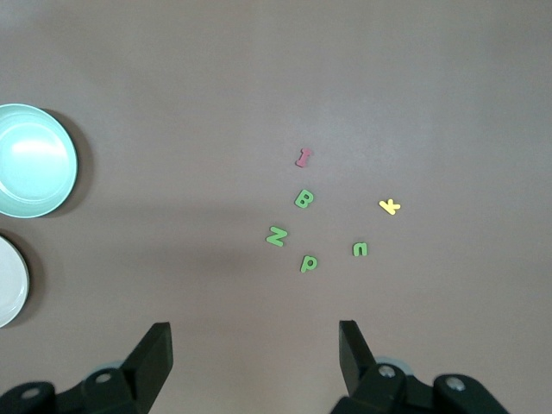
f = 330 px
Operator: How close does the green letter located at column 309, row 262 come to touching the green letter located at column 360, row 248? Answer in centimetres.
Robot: 6.7 centimeters
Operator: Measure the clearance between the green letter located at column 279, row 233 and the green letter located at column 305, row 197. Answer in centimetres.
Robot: 5.1 centimeters
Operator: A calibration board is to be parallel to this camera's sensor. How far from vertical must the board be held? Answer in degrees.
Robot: 83 deg
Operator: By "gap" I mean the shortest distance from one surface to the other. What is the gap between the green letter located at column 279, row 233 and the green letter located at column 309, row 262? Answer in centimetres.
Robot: 4.6 centimeters
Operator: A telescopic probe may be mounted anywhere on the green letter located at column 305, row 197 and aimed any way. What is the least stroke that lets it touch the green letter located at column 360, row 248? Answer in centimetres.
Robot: 11.0 centimeters
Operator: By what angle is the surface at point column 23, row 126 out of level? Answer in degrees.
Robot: 5 deg
